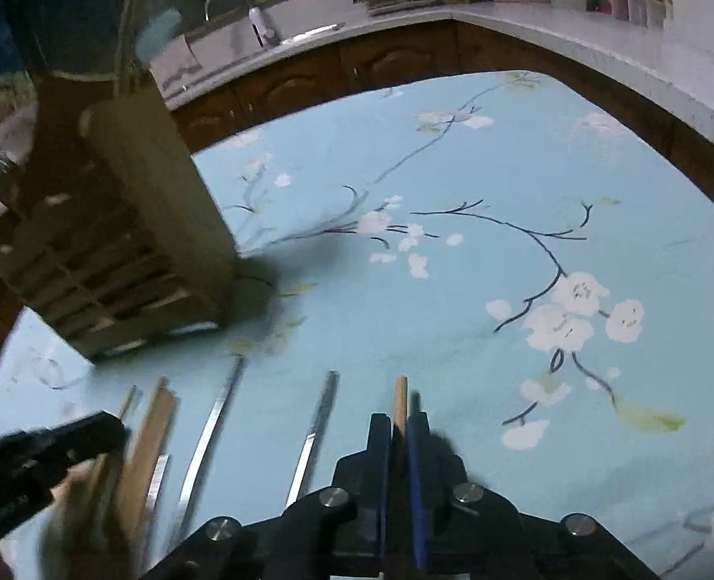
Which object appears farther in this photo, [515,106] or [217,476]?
[515,106]

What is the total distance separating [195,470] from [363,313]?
10.8cm

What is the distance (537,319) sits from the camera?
0.457 feet

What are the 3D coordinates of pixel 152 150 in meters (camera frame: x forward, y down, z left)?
(0.155, -0.072, 0.104)

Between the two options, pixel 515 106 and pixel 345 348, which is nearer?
pixel 345 348

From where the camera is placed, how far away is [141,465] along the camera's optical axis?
0.488ft

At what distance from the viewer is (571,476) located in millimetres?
94

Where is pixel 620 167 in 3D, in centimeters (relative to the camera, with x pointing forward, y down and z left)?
(19.6, -9.1, -17.7)

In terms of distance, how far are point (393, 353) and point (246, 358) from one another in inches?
2.94

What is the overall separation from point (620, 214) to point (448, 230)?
0.102 metres

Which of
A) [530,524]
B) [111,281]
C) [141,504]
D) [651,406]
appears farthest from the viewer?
[111,281]

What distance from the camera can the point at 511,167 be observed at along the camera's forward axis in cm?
22.2

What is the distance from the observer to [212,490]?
0.131 metres

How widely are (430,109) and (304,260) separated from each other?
0.734ft

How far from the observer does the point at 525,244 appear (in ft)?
0.560

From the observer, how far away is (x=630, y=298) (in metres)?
0.130

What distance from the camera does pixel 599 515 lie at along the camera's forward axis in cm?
8.1

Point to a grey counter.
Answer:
(624,40)
